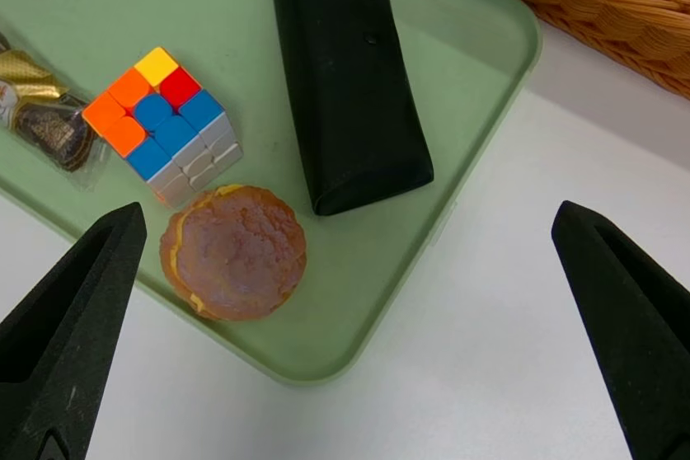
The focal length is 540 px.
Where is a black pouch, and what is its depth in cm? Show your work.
Pixel: (346, 73)
Edge pixels: (286, 82), (401, 54)
Size in pixels = sqrt((401 - 286)^2 + (82 - 54)^2) = 118 px
Real size ≈ 6.7 cm
Depth = focal length * real size / size in pixels = 540 * 6.7 / 118 = 30.7 cm
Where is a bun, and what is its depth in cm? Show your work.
Pixel: (232, 252)
Edge pixels: (178, 295), (293, 213)
Size in pixels = sqrt((293 - 178)^2 + (295 - 213)^2) = 141 px
Real size ≈ 7.3 cm
Depth = focal length * real size / size in pixels = 540 * 7.3 / 141 = 28.0 cm
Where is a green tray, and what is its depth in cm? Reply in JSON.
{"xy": [363, 305], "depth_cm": 30.5}
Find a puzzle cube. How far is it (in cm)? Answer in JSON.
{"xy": [166, 119], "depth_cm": 27.7}
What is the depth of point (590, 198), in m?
0.310
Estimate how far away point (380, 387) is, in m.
0.296
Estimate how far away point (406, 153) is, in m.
0.294
